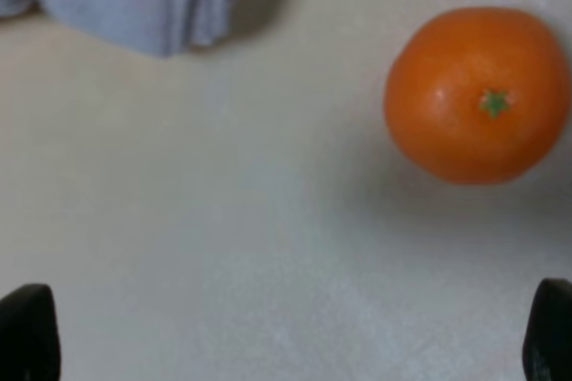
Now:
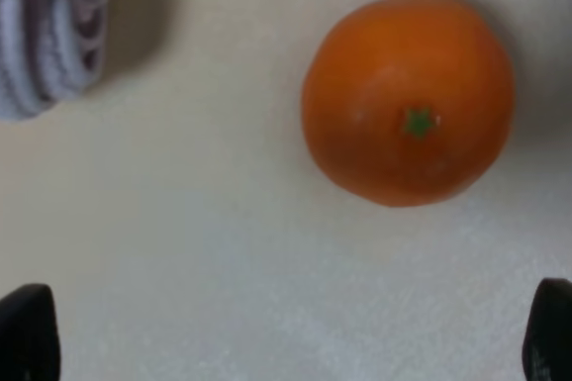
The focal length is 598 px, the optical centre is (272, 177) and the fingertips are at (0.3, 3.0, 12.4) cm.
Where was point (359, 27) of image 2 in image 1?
[452, 21]
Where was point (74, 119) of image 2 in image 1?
[191, 68]
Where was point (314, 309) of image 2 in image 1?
[359, 278]
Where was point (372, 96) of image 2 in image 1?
[460, 76]
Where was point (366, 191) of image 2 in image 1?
[438, 161]
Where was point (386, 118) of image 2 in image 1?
[468, 96]
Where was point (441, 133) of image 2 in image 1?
[513, 114]
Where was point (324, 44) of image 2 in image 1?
[417, 34]
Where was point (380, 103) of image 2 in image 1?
[465, 83]
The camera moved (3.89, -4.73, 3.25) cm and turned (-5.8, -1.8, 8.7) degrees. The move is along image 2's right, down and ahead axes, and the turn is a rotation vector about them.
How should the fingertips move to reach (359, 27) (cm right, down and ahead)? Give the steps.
In image 1: (452, 21)
Lens distortion: small
Corrected for the turn = (452, 21) rotated by (5.8, 1.8, -8.7) degrees = (448, -76)
Disparity in y = -76 − 27 = -103 px
Pixels from centre = -76 − 177 = -253 px
Depth = (focal length × move down − pixels from centre × move ahead) / disparity = (598 × (-4.73) − (-253) × 3.25) / (-103) = (-2828.54 − (-822.25)) / (-103) = -2006.29 / (-103) = 19.5 cm
Right of the camera = (x − centre x) × depth / focal length = (359 − 272) × 19.5 / 598 = 2.8 cm
Down from the camera = (y − centre y) × depth / focal length = (27 − 177) × 19.5 / 598 = -4.9 cm
Offset = (right, down, depth) − fingertips = (2.8, -4.9, 19.5) − (0.3, 3.0, 12.4) = (2.5, -7.9, 7.1) cm
If I closed now, would that point be between the fingertips? no
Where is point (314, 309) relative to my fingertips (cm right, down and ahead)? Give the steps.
In image 1: (359, 278)
Lens distortion: small
Corrected for the turn = (359, 278) rotated by (5.8, 1.8, -8.7) degrees = (387, 202)
Disparity in y = 202 − 309 = -107 px
Pixels from centre = 202 − 177 = 25 px
Depth = (focal length × move down − pixels from centre × move ahead) / disparity = (598 × (-4.73) − 25 × 3.25) / (-107) = (-2828.54 − 81.25) / (-107) = -2909.79 / (-107) = 27.2 cm
Right of the camera = (x − centre x) × depth / focal length = (314 − 272) × 27.2 / 598 = 1.9 cm
Down from the camera = (y − centre y) × depth / focal length = (309 − 177) × 27.2 / 598 = 6.0 cm
Offset = (right, down, depth) − fingertips = (1.9, 6.0, 27.2) − (0.3, 3.0, 12.4) = (1.6, 3.0, 14.8) cm
If I closed now, would that point be between the fingertips? no
